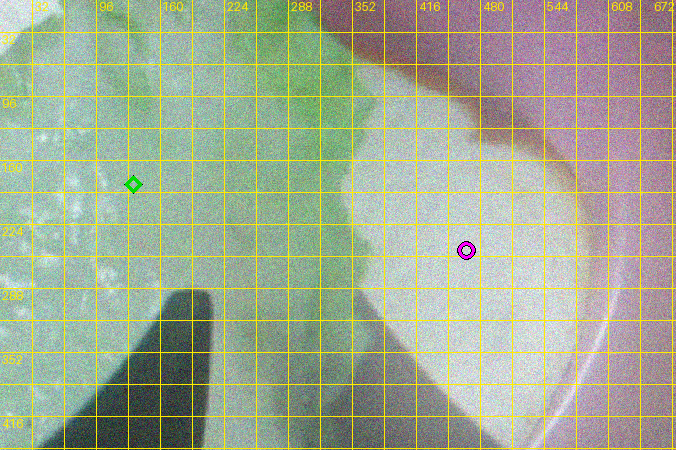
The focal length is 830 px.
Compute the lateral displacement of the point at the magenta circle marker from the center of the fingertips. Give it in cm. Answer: right 3.7
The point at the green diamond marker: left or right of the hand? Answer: left
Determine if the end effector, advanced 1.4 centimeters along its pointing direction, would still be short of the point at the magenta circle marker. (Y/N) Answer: Y
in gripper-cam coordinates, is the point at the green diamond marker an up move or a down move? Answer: up
